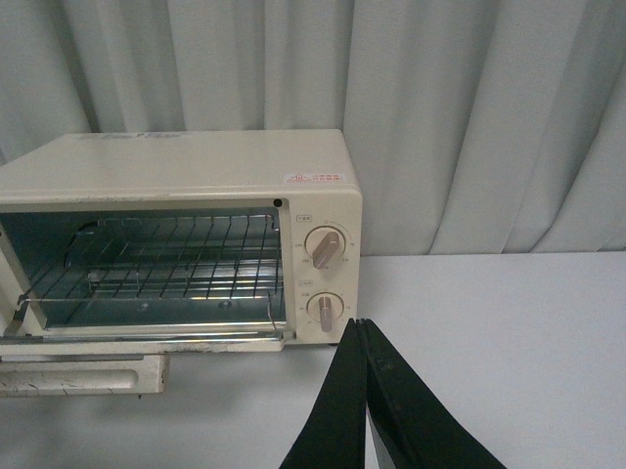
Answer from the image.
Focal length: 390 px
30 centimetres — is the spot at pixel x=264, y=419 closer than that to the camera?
no
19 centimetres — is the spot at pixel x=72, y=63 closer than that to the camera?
no
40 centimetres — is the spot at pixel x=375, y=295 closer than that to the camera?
no
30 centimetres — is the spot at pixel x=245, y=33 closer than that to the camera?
no
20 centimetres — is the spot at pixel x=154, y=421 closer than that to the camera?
no
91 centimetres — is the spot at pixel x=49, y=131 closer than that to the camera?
yes
